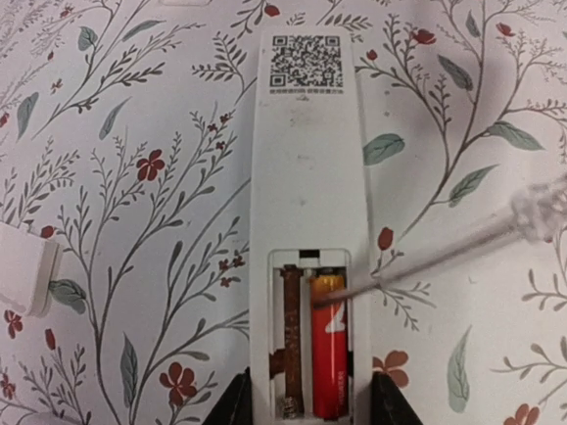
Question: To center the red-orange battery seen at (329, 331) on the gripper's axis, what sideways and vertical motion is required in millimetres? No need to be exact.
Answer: right by 5 / up by 19

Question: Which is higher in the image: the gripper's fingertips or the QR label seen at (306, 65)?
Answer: the QR label seen at (306, 65)

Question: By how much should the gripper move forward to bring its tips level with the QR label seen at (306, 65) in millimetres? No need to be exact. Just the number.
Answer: 60

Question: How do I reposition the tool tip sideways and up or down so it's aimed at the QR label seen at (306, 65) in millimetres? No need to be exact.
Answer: left by 2 / up by 89

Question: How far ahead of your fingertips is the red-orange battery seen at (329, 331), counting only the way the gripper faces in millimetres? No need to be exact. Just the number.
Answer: 6

